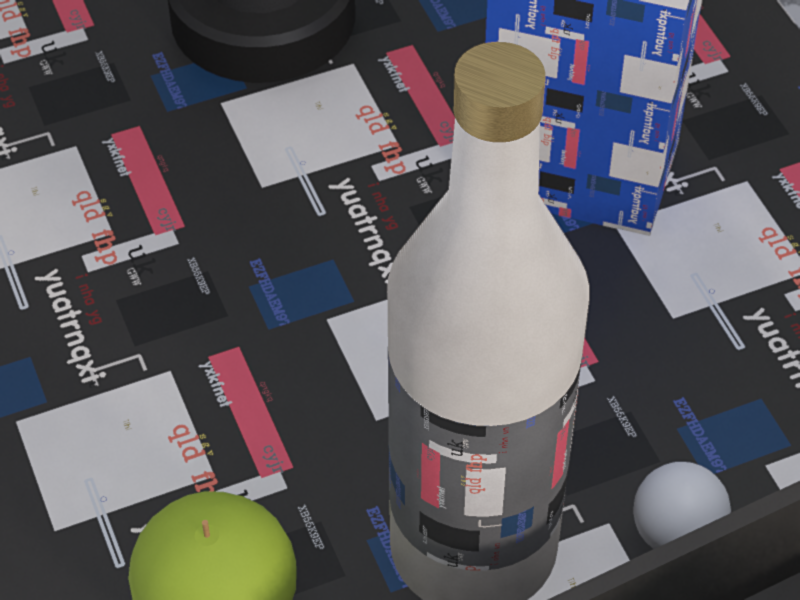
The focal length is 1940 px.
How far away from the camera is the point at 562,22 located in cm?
88.8

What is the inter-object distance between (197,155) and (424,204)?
0.124m

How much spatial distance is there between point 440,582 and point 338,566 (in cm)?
5.5

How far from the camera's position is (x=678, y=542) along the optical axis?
790mm

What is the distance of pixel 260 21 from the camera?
1.031 metres

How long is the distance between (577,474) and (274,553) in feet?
0.535

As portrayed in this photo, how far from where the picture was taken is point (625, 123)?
92.7 cm

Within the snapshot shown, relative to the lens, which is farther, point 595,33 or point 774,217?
point 774,217

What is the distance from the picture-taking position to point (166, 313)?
956 mm

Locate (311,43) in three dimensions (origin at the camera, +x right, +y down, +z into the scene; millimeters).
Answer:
(-47, -137, 1035)

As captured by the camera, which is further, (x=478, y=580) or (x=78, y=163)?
(x=78, y=163)

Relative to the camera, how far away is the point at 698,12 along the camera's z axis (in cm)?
94.2

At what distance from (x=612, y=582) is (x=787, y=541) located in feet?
0.314

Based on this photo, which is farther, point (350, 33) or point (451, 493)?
point (350, 33)

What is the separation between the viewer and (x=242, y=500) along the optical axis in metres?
0.825

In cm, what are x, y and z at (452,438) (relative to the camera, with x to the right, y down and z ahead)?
(2.0, 5.3, 74.6)

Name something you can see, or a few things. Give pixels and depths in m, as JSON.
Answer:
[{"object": "ball", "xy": [678, 502], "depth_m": 0.842}]

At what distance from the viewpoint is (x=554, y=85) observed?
0.921 m
